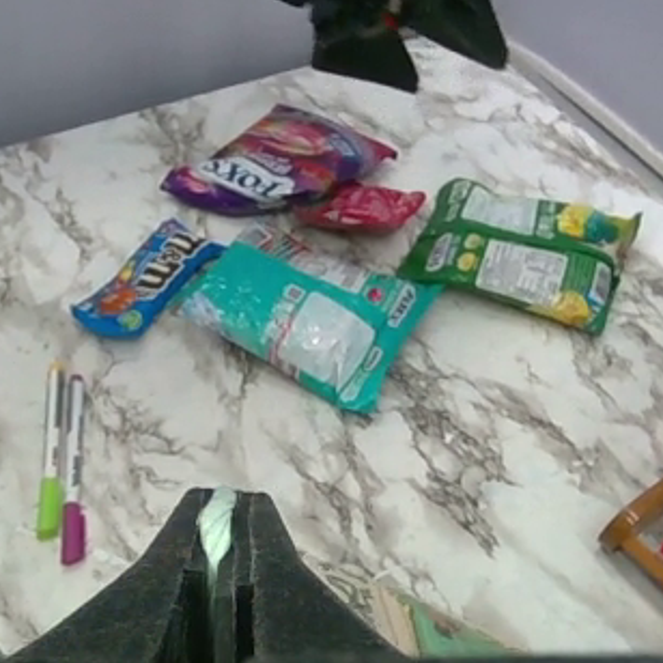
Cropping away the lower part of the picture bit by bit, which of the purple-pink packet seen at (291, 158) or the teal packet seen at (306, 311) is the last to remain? the purple-pink packet
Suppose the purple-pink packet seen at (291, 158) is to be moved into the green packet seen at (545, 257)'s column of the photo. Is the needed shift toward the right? yes
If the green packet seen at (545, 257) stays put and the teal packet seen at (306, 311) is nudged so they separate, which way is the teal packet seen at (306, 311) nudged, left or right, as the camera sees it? left
